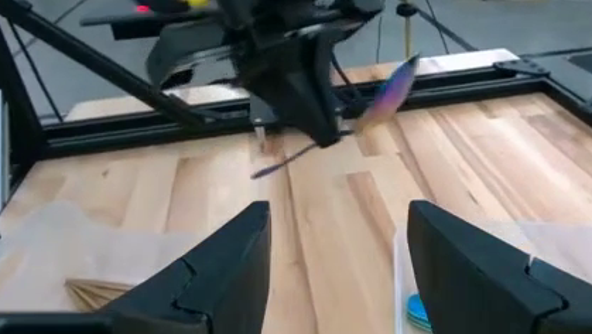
Input: The point at [81, 123] further away than the point at [218, 48]? True or false?
Output: True
Input: The point at [136, 170] further away than the point at [428, 197]? True or false?
Output: True
Input: The point at [359, 200] further away than the point at [204, 112]? True or false?
Output: False
Input: Please compute the straight-line distance between the point at [204, 112] and the point at [359, 200]. Use mm. Digits only.
Output: 285
Input: How far into the scene is the point at [7, 203], counting from the camera? Use mm. Digits only.
Output: 565
